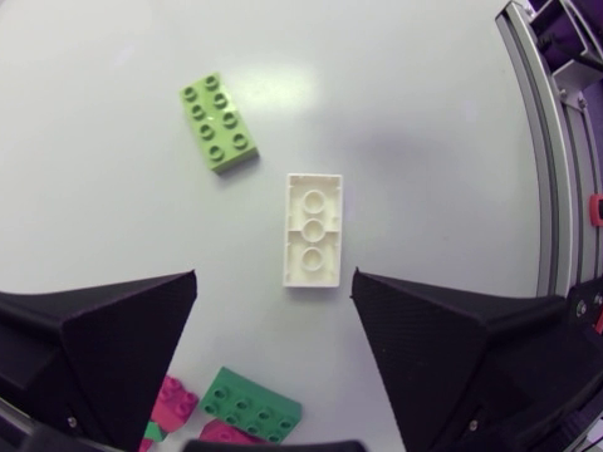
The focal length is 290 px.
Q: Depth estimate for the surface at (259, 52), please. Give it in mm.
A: 184mm
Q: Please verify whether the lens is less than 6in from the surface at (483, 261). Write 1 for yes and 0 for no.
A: 0
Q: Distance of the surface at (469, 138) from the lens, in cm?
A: 18.7cm
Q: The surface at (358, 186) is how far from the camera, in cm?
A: 18.3cm
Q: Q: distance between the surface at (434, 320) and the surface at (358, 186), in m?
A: 0.126m
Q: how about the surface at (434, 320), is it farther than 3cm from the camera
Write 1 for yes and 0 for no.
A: 1
